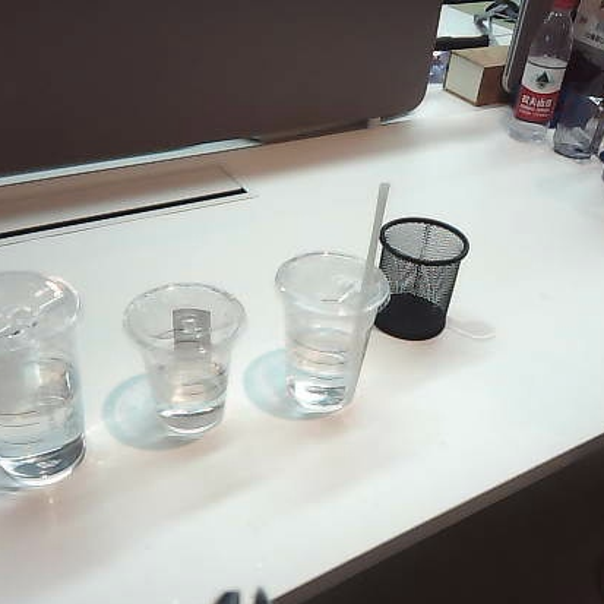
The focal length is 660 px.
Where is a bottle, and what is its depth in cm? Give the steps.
Position in the image: (549, 54)
Edge pixels: (526, 64), (563, 74)
Span in the image = √((563 - 526)² + (74 - 64)²) = 38 px
Actual span ≈ 6.1 cm
Depth = focal length × actual span / span in the image = 660 × 6.1 / 38 = 105.9 cm
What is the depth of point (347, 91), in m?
1.094
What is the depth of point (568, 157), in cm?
113.2
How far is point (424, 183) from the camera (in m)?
1.012
